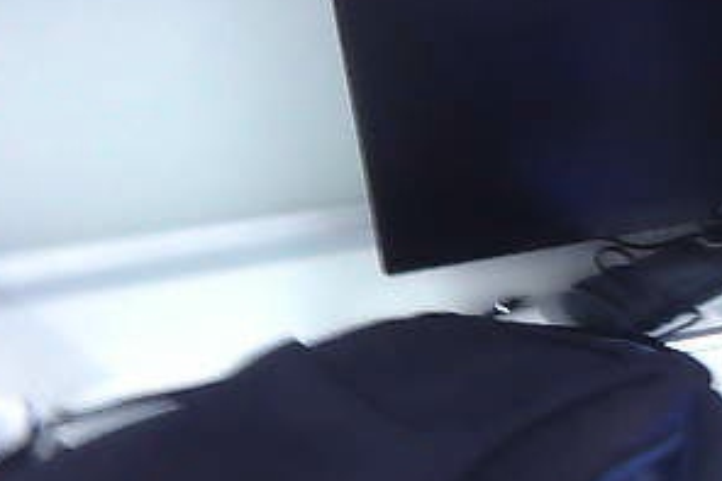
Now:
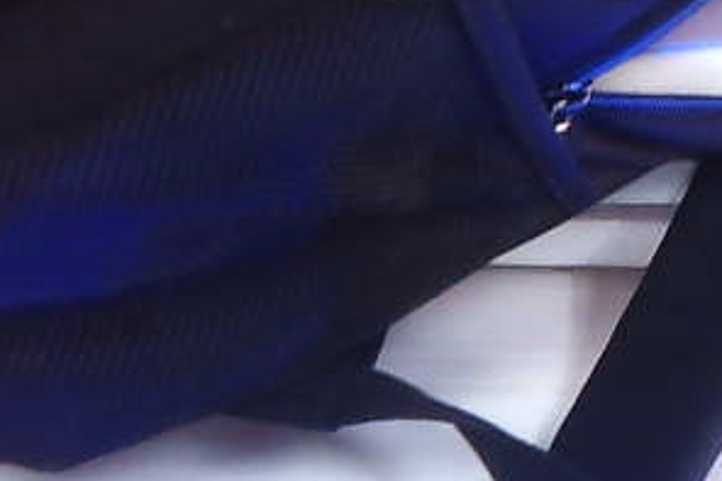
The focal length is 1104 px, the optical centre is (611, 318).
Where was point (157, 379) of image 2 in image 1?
out of view
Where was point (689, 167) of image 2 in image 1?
out of view
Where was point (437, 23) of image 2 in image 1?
out of view
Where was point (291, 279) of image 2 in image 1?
out of view
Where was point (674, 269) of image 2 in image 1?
out of view
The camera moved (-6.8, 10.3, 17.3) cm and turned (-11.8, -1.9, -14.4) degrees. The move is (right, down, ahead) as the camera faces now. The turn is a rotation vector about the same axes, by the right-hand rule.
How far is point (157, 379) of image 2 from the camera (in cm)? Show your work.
Match in image 1: out of view, so can't triangulate
Depth by eye ≈ 27.4 cm
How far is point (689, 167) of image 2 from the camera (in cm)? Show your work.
Match in image 1: out of view, so can't triangulate
Depth by eye ≈ 36.3 cm
